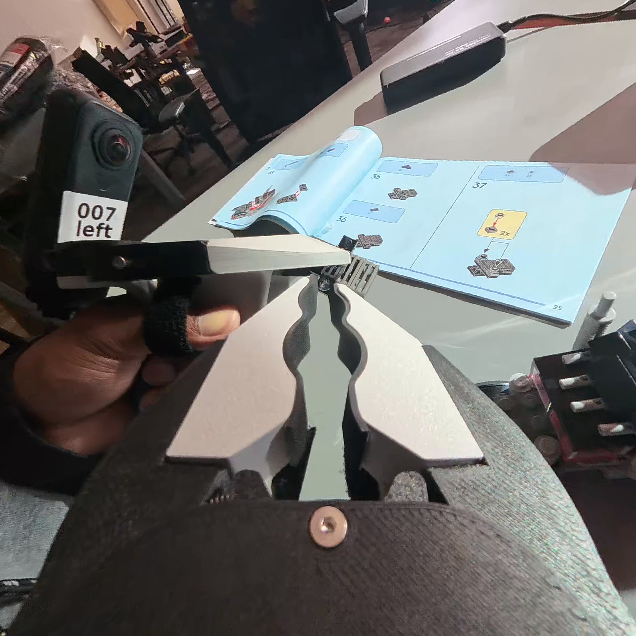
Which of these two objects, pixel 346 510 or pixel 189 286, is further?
pixel 189 286

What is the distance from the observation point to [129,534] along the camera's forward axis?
0.179 feet

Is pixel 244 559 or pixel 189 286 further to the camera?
pixel 189 286

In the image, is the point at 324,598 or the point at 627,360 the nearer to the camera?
the point at 324,598

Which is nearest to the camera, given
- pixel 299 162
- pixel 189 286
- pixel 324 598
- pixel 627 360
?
pixel 324 598

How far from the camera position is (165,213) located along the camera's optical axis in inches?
89.03

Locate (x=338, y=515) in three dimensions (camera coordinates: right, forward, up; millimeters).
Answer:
(4, 53, -33)

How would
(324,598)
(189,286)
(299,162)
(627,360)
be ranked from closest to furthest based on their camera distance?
(324,598), (627,360), (189,286), (299,162)

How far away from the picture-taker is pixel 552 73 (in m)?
0.273

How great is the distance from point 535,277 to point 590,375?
0.094 m

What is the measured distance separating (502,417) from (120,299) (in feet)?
0.595

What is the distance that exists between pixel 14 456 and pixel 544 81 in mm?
465

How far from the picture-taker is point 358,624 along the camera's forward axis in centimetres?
4.2

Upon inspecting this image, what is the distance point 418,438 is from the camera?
6.9 cm

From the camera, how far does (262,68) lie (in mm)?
1093

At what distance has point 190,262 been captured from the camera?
14.1 cm

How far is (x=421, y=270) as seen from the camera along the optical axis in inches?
8.37

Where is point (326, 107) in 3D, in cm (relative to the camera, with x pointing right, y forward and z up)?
(1.3, 43.8, 29.9)

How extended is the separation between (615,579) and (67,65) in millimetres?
2061

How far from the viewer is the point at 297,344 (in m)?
0.102

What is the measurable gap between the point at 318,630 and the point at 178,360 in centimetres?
15.2

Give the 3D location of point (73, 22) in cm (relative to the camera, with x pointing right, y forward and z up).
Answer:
(-351.8, 458.7, 429.0)

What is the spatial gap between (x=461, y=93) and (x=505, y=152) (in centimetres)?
12.6
